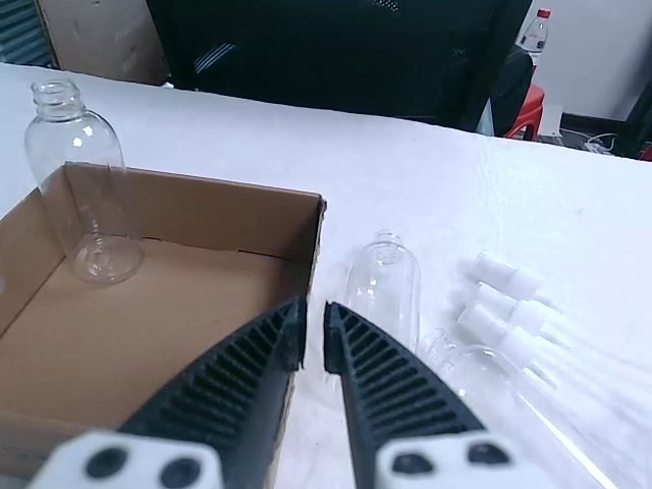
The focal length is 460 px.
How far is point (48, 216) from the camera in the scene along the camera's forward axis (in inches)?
10.11

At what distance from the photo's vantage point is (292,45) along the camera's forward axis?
52.8cm

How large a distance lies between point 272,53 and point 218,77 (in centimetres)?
9.6

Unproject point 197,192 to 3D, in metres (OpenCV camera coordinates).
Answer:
(-0.078, -0.030, 0.262)

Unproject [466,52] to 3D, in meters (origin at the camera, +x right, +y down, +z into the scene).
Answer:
(0.147, -0.215, 0.515)

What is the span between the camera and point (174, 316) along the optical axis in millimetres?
249

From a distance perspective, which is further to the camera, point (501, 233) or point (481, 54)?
point (481, 54)

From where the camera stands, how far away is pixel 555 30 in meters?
1.812

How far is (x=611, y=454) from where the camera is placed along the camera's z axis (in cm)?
21.7

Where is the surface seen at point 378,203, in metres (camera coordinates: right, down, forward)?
(0.033, -0.031, 0.346)

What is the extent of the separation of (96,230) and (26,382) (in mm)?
80

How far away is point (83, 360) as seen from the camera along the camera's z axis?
22.5 centimetres

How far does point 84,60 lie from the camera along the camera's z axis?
3.535ft

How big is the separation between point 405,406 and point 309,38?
503mm

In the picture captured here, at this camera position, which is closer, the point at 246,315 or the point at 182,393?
the point at 182,393

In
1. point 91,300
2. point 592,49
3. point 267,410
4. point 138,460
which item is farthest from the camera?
point 592,49

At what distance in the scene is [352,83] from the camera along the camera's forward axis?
0.549 m

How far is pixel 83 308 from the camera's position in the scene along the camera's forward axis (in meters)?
0.248

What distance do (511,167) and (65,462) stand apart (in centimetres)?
39.8

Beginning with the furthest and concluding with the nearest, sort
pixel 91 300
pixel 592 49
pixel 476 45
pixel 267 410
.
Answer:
1. pixel 592 49
2. pixel 476 45
3. pixel 91 300
4. pixel 267 410

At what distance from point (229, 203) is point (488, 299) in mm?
158

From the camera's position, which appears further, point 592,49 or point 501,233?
point 592,49

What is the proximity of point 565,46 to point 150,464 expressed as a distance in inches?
86.01
